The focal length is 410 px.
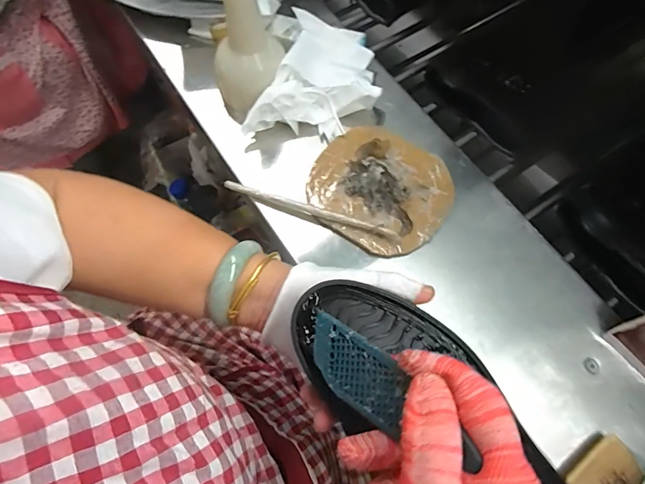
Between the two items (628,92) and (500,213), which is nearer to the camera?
(500,213)

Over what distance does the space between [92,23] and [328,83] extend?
2.110 ft

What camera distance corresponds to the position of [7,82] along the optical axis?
2.488 ft

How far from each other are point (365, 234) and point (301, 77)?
0.204 m

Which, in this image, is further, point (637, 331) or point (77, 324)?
point (637, 331)

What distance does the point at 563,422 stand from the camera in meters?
0.371

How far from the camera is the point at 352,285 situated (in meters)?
0.265

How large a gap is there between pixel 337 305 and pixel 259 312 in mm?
68

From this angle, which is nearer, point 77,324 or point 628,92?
point 77,324

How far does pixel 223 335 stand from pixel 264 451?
220 millimetres

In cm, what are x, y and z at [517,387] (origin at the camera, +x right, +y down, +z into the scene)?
(18.3, 13.6, 38.0)

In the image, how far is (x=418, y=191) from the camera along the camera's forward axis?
1.484 ft

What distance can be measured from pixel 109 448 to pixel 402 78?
1.821ft

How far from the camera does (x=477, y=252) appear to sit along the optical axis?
43.9 centimetres

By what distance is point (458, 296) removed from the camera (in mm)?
420

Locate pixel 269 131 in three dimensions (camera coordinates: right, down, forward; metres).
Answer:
(-0.065, -0.135, 0.496)

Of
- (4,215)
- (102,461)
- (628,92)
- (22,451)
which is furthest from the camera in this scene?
(628,92)

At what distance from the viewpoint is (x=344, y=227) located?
0.432m

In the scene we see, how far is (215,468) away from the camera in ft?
0.714

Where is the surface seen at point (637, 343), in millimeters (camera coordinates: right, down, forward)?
(289, 92, 372)

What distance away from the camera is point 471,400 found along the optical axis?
0.173 meters

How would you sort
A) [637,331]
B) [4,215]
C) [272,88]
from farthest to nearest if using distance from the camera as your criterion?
[272,88] → [637,331] → [4,215]

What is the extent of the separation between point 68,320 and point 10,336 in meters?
0.027
